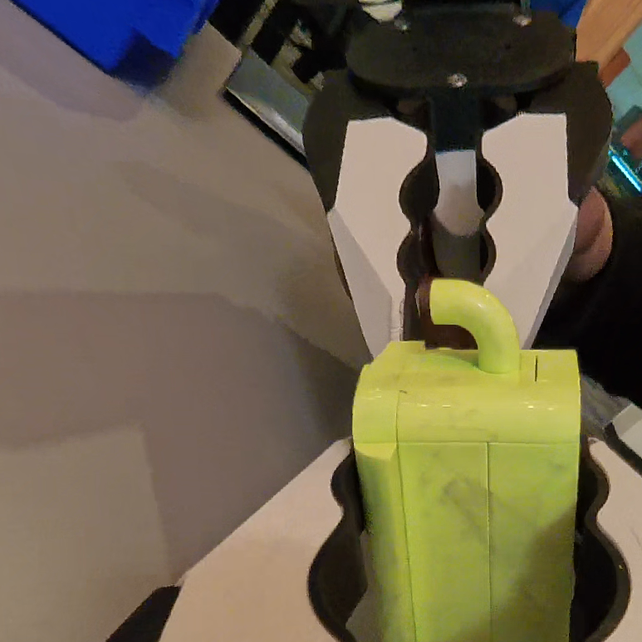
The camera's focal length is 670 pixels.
| the point at column 13, row 39 camera depth | 348 millimeters. |
| the lime block assembly at column 466, row 516 distance from viewpoint | 115 millimeters. |
| the lime block assembly at column 466, row 516–the point at column 412, row 303 distance | 66 millimeters. |
